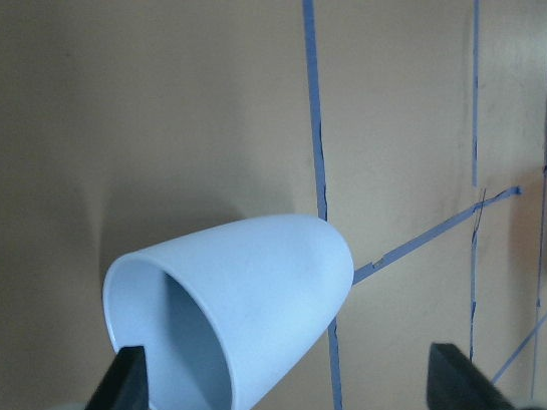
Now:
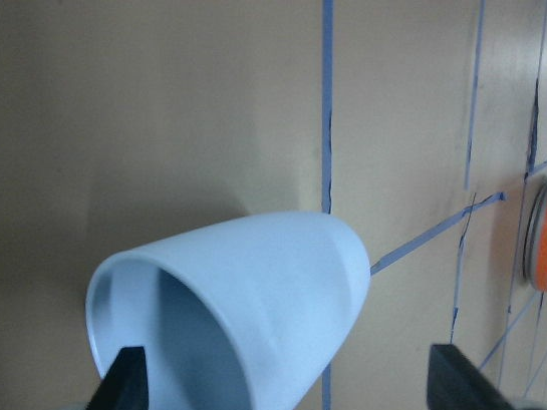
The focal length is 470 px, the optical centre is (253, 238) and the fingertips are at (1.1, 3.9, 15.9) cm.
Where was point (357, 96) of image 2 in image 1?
[347, 106]
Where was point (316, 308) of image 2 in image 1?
[293, 306]
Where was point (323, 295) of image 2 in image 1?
[300, 294]
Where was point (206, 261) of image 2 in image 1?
[199, 262]
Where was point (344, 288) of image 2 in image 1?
[320, 288]
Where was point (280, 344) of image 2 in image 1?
[260, 336]
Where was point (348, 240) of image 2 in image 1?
[330, 239]
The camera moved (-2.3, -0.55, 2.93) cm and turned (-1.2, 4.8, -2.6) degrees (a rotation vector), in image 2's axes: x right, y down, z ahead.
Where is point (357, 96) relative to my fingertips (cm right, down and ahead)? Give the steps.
Match in image 1: (347, 106)
Lens distortion: small
Without the rotation = (347, 106) rotated by (1.2, -4.8, 2.6) degrees = (313, 101)
Shift in x = 313 - 357 = -44 px
Pixels from centre = 313 - 253 = 60 px
Depth = (focal length * move right - pixels from centre * move ahead) / shift = (470 * (-2.3) - 60 * 2.93) / (-44) = (-1081 - 175.8) / (-44) = -1256.8 / (-44) = 28.6 cm
Right of the camera = (x - centre x) * depth / focal length = (357 - 253) * 28.6 / 470 = 6.3 cm
Down from the camera = (y - centre y) * depth / focal length = (96 - 238) * 28.6 / 470 = -8.6 cm
Offset = (right, down, depth) - fingertips = (6.3, -8.6, 28.6) - (1.1, 3.9, 15.9) = (5.2, -12.5, 12.7) cm
Would closing now pinch that exact spot? no
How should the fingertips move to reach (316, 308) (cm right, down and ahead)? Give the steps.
Match in image 1: (293, 306)
Lens distortion: small
Without the rotation = (293, 306) rotated by (1.2, -4.8, 2.6) degrees = (251, 297)
Shift in x = 251 - 316 = -65 px
Pixels from centre = 251 - 253 = -2 px
Depth = (focal length * move right - pixels from centre * move ahead) / shift = (470 * (-2.3) - (-2) * 2.93) / (-65) = (-1081 - (-5.86)) / (-65) = -1075.14 / (-65) = 16.5 cm
Right of the camera = (x - centre x) * depth / focal length = (316 - 253) * 16.5 / 470 = 2.2 cm
Down from the camera = (y - centre y) * depth / focal length = (308 - 238) * 16.5 / 470 = 2.5 cm
Offset = (right, down, depth) - fingertips = (2.2, 2.5, 16.5) - (1.1, 3.9, 15.9) = (1.1, -1.4, 0.6) cm
Would closing now pinch that exact spot? maybe
